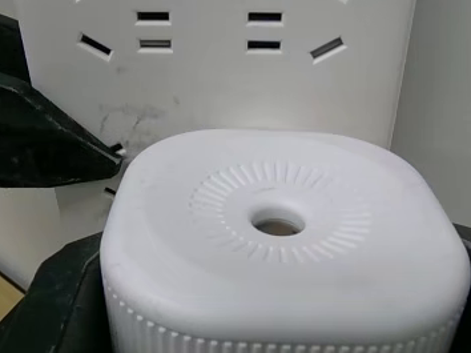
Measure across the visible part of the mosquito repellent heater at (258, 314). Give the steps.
Actual span ≈ 5.0 cm
Edges: (106, 310), (459, 320)
Apparent span = √((459 − 106)² + (320 − 310)²) = 353 px
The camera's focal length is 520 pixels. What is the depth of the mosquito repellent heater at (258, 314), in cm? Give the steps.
Distance = focal length × actual span ÷ apparent span = 520 × 5.0 ÷ 353 = 7.4 cm
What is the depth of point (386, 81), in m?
0.10
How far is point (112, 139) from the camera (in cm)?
12.2
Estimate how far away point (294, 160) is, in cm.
9.9
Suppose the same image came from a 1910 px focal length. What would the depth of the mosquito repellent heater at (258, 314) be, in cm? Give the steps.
Distance = focal length × actual span ÷ apparent span = 1910 × 5.0 ÷ 353 = 27.1 cm
